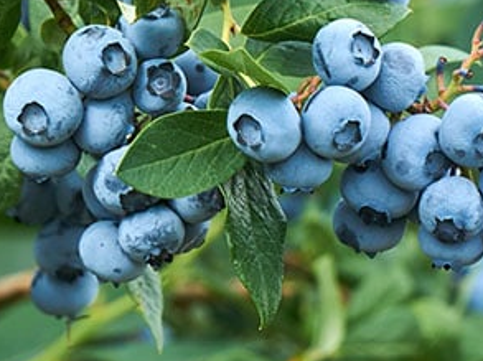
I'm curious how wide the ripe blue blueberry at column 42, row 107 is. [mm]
16 millimeters wide.

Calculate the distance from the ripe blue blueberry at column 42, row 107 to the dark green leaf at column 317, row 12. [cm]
Approximately 5.9 centimeters.

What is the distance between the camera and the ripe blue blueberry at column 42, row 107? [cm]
Somewhere near 49.3 centimeters.

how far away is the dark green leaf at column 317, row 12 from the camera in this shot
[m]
0.501 meters from the camera.

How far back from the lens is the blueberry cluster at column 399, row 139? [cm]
Close to 49.0 centimeters.

